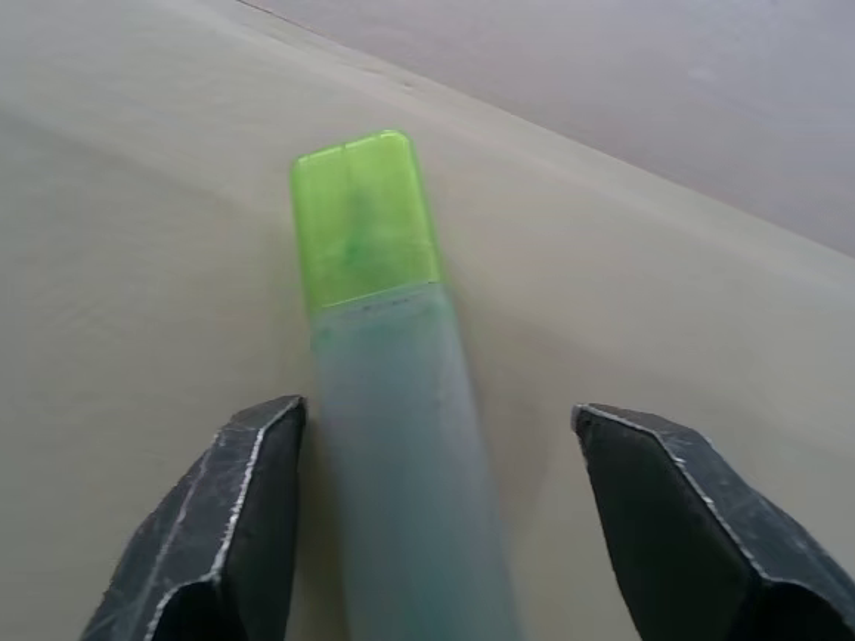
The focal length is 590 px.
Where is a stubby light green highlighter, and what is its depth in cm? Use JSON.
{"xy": [428, 590], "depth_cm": 8.7}
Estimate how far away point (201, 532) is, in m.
0.063
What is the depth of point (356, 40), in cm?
14.4
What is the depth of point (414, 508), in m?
0.090
